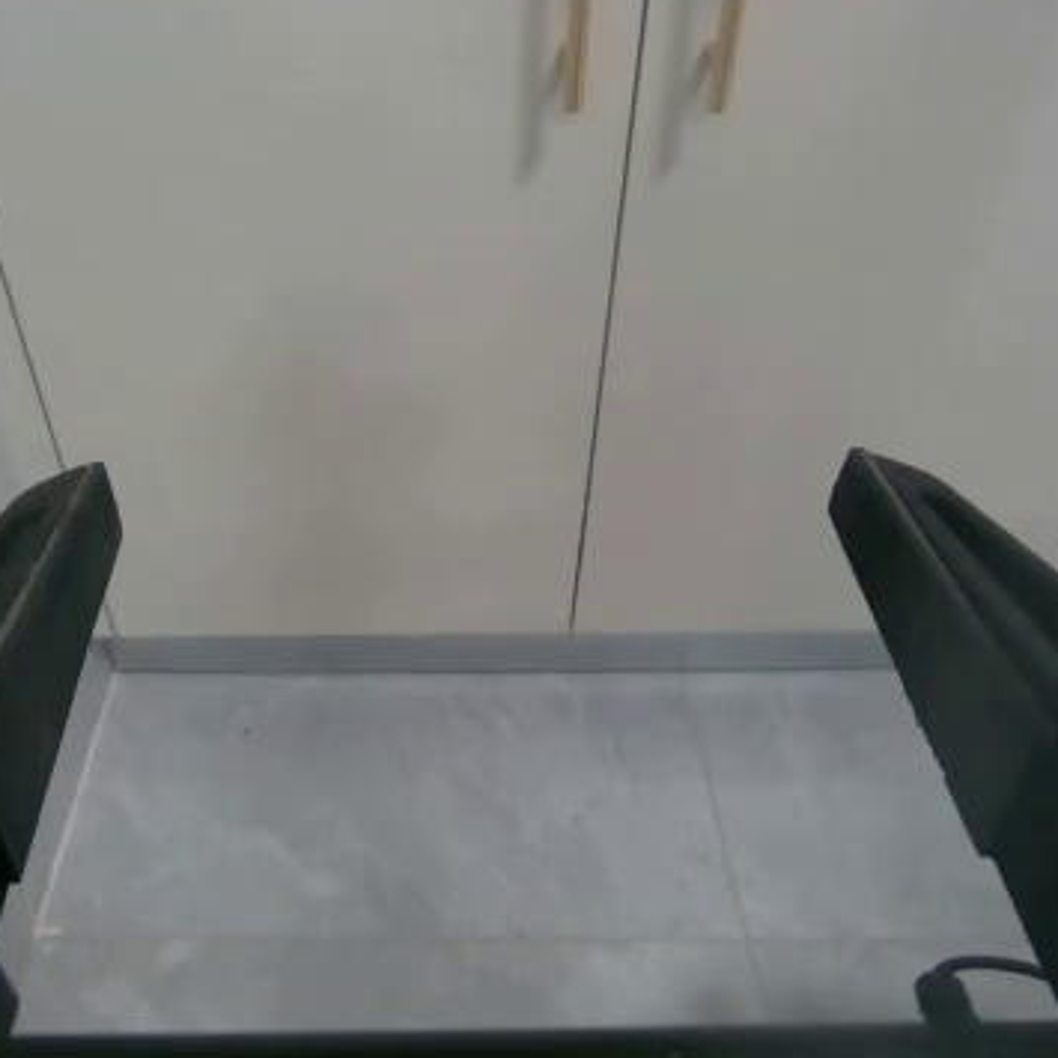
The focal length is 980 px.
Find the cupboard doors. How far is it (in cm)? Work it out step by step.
Position in the image: (350, 284)
Edge pixels: (22, 308), (603, 308)
Size in pixels = 603 - 22 = 581 px
True size ~ 36.5 cm
Depth = focal length * true size / size in pixels = 980 * 36.5 / 581 = 61.6 cm
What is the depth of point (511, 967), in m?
0.732
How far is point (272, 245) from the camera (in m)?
0.582
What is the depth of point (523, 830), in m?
0.815
